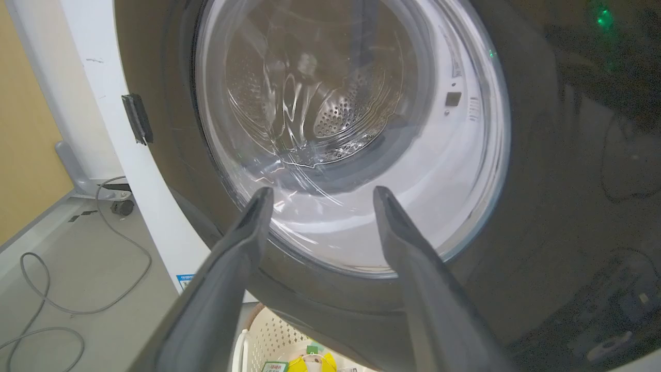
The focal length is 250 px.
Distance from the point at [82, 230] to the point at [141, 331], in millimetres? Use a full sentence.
The real-world distance between the point at [141, 331] and the point at [82, 230] is approximately 505 millimetres.
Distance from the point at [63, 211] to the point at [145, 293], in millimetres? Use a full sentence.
The real-world distance between the point at [145, 293] and the point at [63, 211] is approximately 538 millimetres.
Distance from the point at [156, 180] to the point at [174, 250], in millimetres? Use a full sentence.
The real-world distance between the point at [174, 250] and the point at [156, 180] is approximately 152 millimetres.
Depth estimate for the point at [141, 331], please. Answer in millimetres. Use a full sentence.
From the viewpoint of this photo, the point at [141, 331] is 536 millimetres away.
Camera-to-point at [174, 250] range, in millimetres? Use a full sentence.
The depth at the point at [174, 250] is 458 millimetres.
